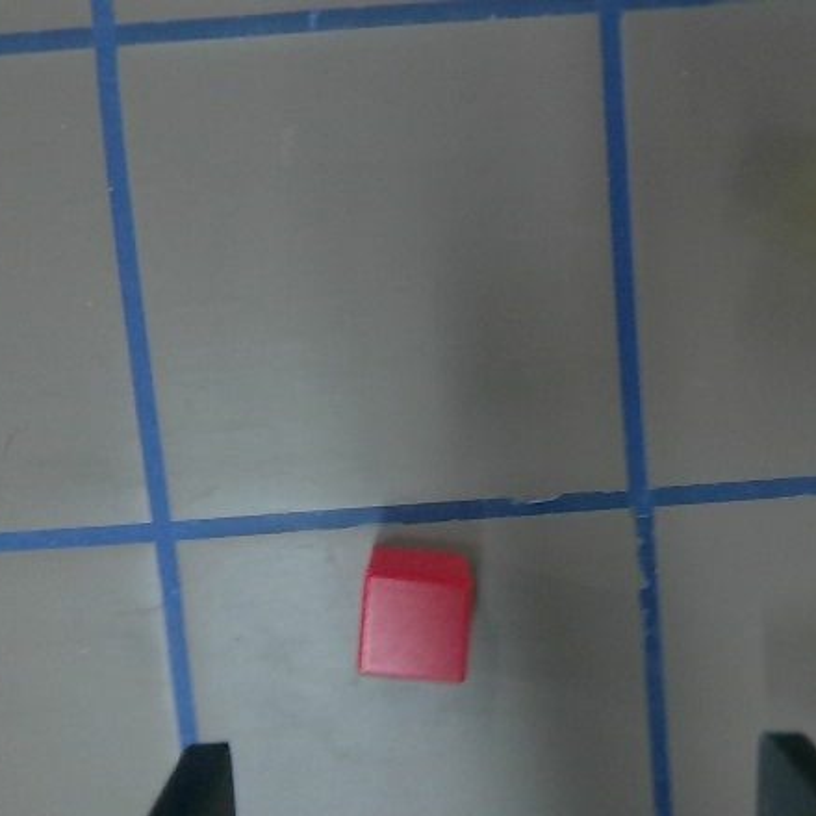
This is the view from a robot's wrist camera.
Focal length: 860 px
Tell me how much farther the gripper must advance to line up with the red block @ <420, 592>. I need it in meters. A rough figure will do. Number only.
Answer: 0.22
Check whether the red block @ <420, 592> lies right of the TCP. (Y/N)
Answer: N.
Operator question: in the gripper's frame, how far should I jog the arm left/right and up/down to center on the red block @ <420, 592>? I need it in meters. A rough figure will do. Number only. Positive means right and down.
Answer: (-0.02, 0.03)
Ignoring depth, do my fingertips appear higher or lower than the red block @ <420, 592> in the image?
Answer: Lower.
